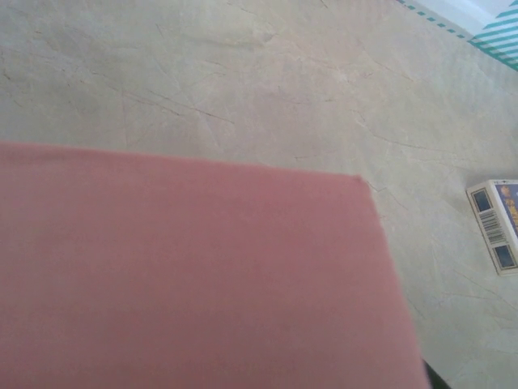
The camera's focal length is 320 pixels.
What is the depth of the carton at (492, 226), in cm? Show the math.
Real span: about 5.2 cm
Endpoints: (492, 179), (492, 259)
Span in pixels = 259 - 179 = 80 px
Distance from the camera = focal length * real span / span in pixels = 320 * 5.2 / 80 = 20.8 cm
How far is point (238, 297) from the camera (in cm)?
11.2
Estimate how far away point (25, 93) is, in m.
0.141
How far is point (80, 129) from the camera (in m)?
0.144
